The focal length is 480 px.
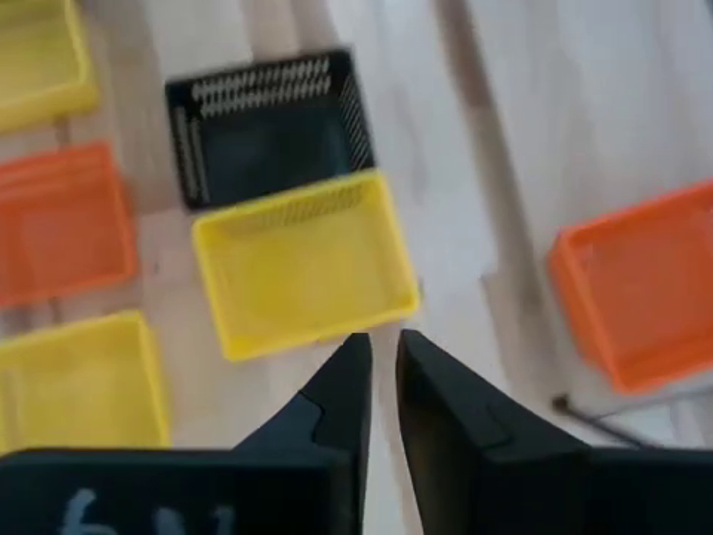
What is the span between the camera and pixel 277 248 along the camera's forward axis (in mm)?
422

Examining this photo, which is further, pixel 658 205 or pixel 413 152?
pixel 413 152

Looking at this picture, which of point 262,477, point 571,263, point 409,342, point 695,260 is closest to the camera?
point 262,477

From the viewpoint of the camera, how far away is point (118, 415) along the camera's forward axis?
1.326 feet

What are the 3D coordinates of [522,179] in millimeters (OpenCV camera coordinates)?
(133, -71, 393)

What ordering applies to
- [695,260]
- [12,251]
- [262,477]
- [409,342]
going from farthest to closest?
[12,251], [695,260], [409,342], [262,477]

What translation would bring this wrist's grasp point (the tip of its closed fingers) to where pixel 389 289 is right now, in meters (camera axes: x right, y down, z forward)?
(0.022, 0.000, 0.306)

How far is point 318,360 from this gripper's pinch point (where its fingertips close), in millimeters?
315

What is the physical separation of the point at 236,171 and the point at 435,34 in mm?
225

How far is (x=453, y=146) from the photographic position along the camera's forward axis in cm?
43.9

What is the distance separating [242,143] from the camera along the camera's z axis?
436 mm

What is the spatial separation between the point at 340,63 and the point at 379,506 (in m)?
0.372

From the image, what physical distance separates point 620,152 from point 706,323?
0.146 meters

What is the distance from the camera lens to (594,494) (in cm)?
4.1

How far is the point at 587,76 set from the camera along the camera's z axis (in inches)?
15.84

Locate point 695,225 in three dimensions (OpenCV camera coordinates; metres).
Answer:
(0.260, -0.033, 0.377)

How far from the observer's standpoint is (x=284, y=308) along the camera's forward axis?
417mm

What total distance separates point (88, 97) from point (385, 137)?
0.272m

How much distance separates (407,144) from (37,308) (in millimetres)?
363

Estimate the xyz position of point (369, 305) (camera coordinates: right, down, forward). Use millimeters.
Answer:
(10, 33, 418)

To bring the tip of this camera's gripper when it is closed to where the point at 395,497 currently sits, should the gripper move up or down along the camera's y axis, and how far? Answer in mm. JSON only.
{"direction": "down", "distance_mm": 174}

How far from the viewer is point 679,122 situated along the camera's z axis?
399 millimetres

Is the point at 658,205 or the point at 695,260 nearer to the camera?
the point at 658,205

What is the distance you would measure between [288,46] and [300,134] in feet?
0.285

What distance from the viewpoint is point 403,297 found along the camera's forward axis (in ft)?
1.269

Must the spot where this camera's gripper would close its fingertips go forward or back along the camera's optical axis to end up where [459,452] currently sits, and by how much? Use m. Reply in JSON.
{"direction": "back", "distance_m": 0.039}
